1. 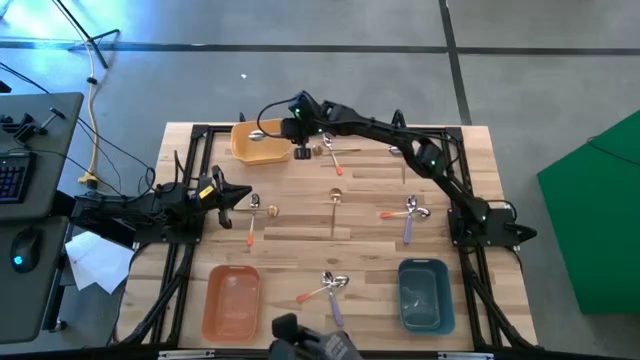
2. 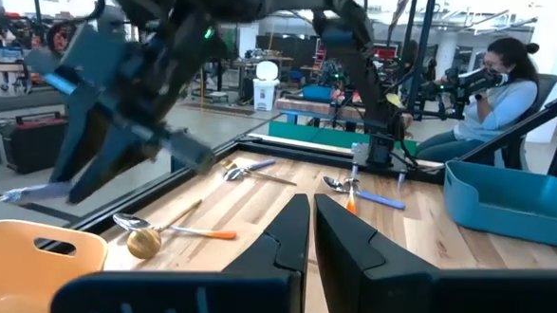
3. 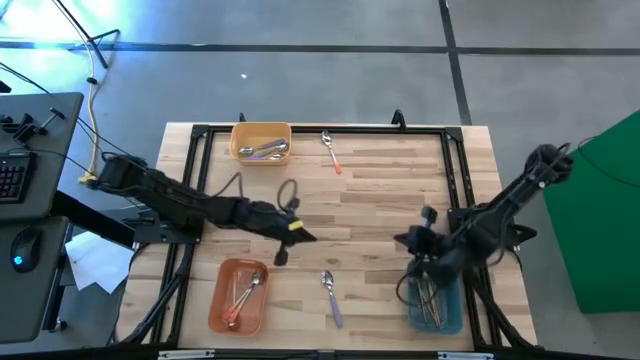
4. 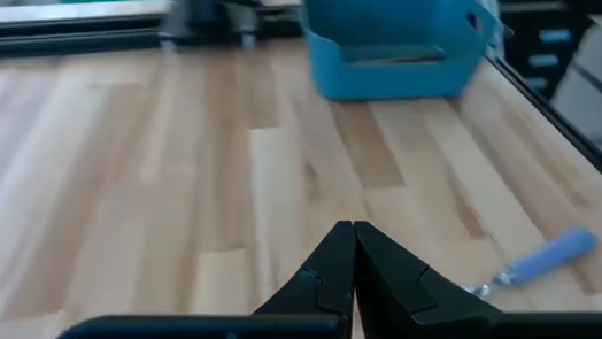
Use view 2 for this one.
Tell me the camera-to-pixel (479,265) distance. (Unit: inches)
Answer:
16.5 in
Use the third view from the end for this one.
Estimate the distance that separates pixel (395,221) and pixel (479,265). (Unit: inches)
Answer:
5.3 in
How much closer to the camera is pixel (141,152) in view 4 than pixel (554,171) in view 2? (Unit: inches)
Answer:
10.0 in
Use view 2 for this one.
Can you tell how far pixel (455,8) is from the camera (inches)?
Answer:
159.5 in
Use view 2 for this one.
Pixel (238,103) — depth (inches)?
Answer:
209.0 in
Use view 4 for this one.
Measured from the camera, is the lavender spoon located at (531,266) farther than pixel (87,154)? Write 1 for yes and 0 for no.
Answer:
0
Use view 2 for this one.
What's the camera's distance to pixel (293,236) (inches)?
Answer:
2.8 in
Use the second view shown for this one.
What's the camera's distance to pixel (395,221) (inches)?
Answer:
20.5 in
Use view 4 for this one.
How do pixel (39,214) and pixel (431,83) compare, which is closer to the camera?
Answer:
Pixel (39,214)
